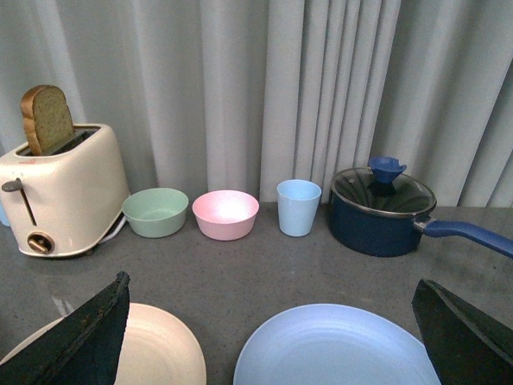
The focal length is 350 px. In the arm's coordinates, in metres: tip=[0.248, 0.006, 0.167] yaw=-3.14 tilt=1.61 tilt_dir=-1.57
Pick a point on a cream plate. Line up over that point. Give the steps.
Cream plate: at (154, 364)
Spot straight below the gripper: below the image
Error right in the image: about -0.111 m
Error up in the image: about 0.176 m
Image right, in the arm's axes = (cos(yaw), sin(yaw)) = (cos(-3.14), sin(-3.14)) = (-1.000, -0.002)
Image up, in the arm's axes = (-sin(yaw), cos(yaw)) = (0.002, -1.000)
Move = error right * image right + error up * image up = -0.111 * (-1.000, -0.002) + 0.176 * (0.002, -1.000) = (0.111, -0.176) m
Target = tip + move = (0.248, 0.006) + (0.111, -0.176) = (0.359, -0.170) m
Length of the move = sqrt(0.111^2 + (-0.176)^2) = 0.208 m
Already lined up (within 0.02 m)? 0.208 >= 0.02, so no
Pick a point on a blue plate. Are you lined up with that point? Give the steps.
Blue plate: at (334, 368)
Spot straight below the gripper: below the image
Error right in the image: about 0.088 m
Error up in the image: about 0.178 m
Image right, in the arm's axes = (cos(yaw), sin(yaw)) = (cos(-3.14), sin(-3.14)) = (-1.000, -0.002)
Image up, in the arm's axes = (-sin(yaw), cos(yaw)) = (0.002, -1.000)
Move = error right * image right + error up * image up = 0.088 * (-1.000, -0.002) + 0.178 * (0.002, -1.000) = (-0.088, -0.178) m
Target = tip + move = (0.248, 0.006) + (-0.088, -0.178) = (0.160, -0.172) m
Length of the move = sqrt((-0.088)^2 + (-0.178)^2) = 0.199 m
Lined up (within 0.02 m)? 0.199 >= 0.02, so no
